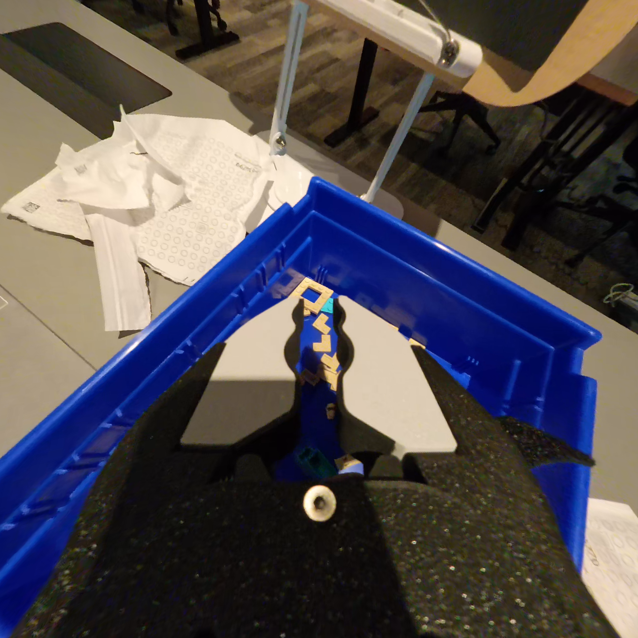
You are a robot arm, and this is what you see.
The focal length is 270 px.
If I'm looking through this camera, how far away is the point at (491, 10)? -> Roughly 16.3cm.
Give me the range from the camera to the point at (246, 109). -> Roughly 39.0cm.
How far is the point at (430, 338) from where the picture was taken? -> Roughly 24.3cm.
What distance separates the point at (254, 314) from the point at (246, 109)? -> Roughly 35.7cm.
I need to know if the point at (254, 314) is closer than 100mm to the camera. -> Nope.
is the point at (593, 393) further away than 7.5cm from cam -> Yep.
